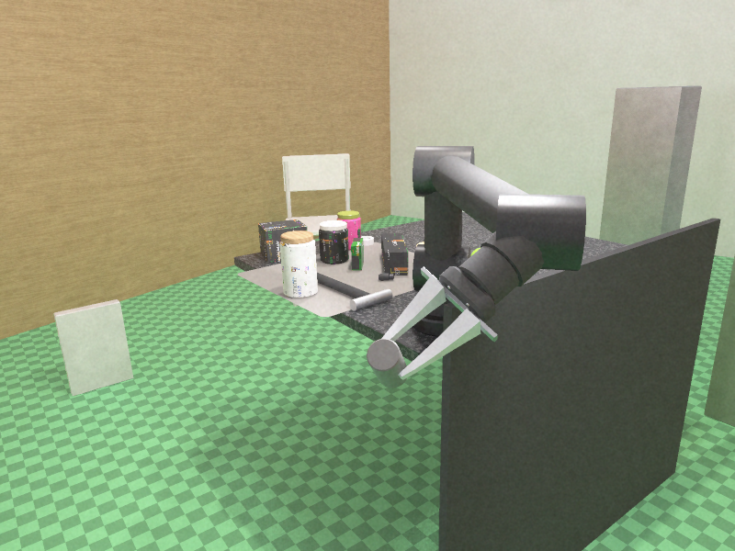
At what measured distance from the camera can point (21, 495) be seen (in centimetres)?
175.1

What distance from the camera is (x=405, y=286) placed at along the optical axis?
141.3 cm

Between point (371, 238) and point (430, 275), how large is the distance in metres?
1.108

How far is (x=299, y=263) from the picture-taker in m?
1.308

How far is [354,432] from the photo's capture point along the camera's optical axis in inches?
80.30

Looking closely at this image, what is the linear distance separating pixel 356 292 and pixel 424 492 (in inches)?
31.03

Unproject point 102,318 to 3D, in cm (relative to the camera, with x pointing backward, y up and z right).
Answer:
(-232.9, -18.2, -113.0)

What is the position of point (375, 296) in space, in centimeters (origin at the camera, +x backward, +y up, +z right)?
(-128.0, -4.8, 1.8)

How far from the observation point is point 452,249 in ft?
3.543

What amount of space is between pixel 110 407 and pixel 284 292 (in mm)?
1329

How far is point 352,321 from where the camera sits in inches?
48.09

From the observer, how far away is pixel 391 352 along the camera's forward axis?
2.141 ft

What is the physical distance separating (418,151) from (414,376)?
1.559 metres

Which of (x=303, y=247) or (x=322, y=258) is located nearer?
(x=303, y=247)

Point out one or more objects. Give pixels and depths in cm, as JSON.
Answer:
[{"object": "cylinder", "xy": [386, 362], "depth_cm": 64.8}, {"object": "jar", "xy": [299, 264], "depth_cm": 130.9}, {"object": "box", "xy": [394, 254], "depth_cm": 147.8}, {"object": "hammer", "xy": [355, 293], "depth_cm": 131.4}]

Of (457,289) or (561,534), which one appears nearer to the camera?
(457,289)

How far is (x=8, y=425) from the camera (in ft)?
7.004

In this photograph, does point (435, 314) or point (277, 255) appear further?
point (277, 255)
